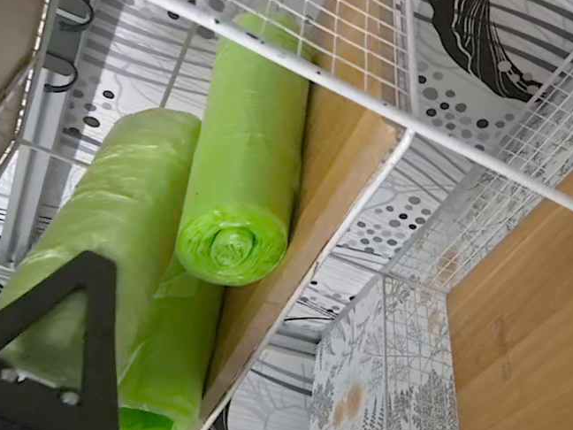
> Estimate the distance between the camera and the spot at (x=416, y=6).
0.517 m or so.
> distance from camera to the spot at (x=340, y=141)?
Its depth is about 0.236 m.
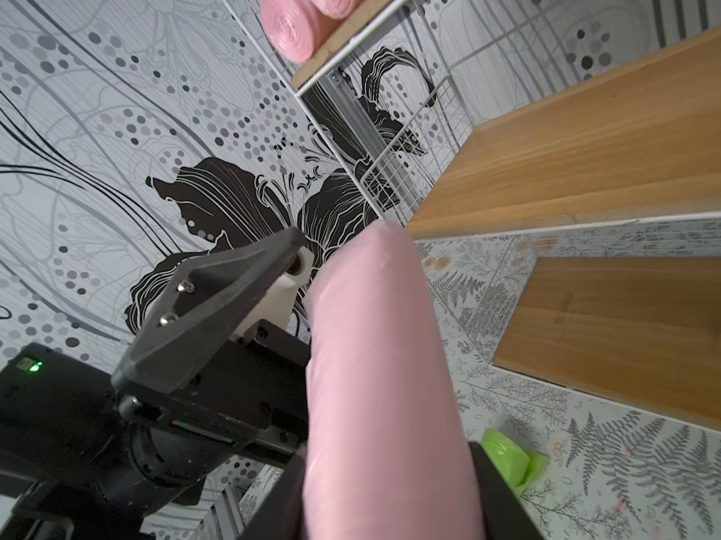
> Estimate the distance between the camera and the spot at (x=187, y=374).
0.149 m or so.
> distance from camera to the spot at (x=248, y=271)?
Its depth is about 0.155 m.
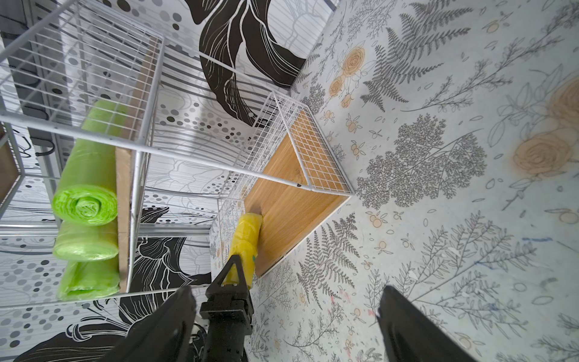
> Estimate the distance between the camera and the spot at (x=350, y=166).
0.289 m or so.
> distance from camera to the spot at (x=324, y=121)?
Its depth is about 0.344 m.
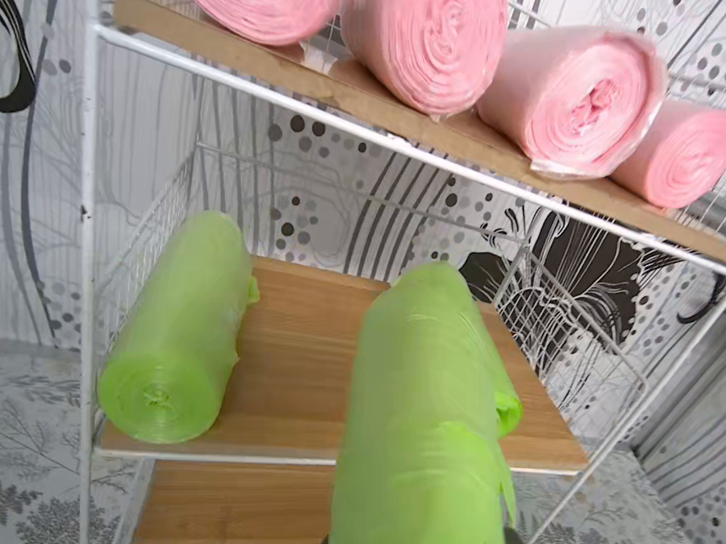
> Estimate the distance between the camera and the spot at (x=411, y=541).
0.078 m or so.
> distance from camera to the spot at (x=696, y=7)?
Its depth is about 0.442 m.
